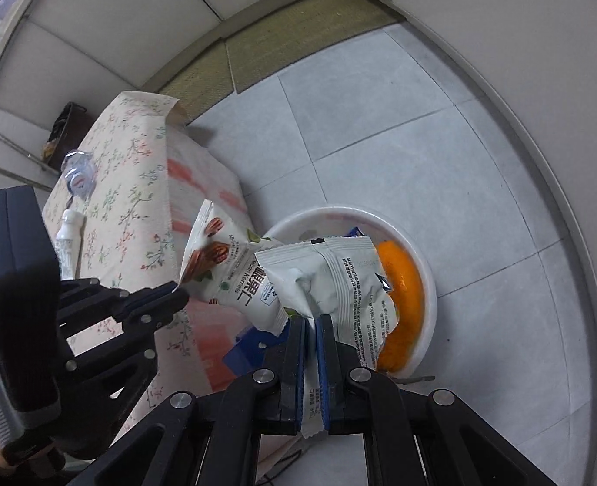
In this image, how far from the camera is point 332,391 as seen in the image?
0.225ft

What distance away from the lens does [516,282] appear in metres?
0.290

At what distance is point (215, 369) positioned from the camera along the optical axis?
0.208 metres

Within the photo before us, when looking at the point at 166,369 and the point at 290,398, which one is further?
the point at 166,369

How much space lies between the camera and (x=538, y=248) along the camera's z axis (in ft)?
0.926

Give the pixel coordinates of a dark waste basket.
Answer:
[64,132]

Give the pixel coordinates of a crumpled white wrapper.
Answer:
(344, 280)

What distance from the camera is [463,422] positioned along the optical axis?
48mm

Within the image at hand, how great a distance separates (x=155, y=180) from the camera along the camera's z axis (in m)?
0.265

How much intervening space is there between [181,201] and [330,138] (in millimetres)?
295

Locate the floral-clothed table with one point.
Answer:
(135, 193)

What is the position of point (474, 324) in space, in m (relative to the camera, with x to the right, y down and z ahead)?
(0.248, 0.113, 0.308)

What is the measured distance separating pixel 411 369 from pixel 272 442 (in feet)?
0.495

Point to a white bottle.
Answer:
[68,241]

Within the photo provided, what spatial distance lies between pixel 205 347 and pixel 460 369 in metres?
0.336

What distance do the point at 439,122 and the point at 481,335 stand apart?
0.352 m

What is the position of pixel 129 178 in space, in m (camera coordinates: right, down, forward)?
(-0.200, -0.077, 0.265)

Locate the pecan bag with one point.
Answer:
[218, 262]

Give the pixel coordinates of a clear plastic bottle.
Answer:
[79,175]

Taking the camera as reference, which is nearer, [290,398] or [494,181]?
[290,398]

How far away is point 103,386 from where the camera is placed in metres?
0.091

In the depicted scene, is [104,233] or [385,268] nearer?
[385,268]

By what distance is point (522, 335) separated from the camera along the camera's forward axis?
26.9 cm
